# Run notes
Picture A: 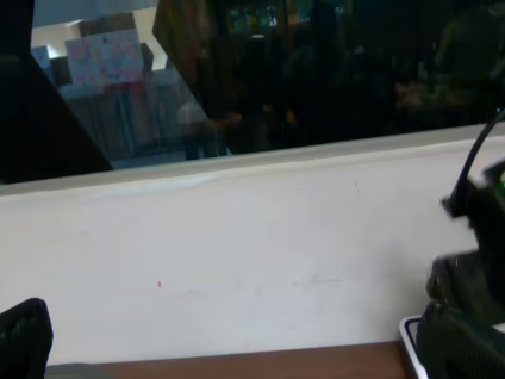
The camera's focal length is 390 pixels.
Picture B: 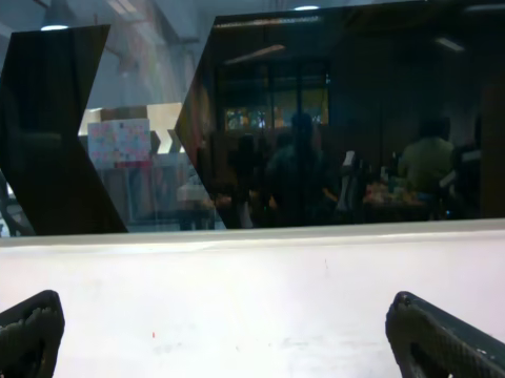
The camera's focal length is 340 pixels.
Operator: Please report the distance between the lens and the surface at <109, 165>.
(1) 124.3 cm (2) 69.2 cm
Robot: 2
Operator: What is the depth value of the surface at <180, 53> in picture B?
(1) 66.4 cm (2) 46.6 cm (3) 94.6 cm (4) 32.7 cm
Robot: 1
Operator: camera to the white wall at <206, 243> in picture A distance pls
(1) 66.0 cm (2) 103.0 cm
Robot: 1
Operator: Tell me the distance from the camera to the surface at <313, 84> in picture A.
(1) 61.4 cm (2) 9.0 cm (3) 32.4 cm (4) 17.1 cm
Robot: 1
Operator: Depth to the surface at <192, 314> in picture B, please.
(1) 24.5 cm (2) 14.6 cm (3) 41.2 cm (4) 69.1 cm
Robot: 4
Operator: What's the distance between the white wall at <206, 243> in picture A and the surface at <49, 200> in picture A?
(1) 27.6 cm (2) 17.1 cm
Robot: 1
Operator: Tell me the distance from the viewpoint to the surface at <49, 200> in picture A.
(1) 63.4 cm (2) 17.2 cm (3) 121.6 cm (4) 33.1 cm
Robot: 1
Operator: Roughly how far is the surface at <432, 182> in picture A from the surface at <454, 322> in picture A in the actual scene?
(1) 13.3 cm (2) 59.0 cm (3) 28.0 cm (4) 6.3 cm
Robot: 2
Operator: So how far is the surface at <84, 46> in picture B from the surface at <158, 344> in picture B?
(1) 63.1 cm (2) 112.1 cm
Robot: 1
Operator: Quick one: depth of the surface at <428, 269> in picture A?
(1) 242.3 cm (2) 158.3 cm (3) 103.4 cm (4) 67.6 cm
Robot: 4
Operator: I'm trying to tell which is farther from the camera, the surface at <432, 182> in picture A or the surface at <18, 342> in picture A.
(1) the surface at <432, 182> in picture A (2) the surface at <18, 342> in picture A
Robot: 1
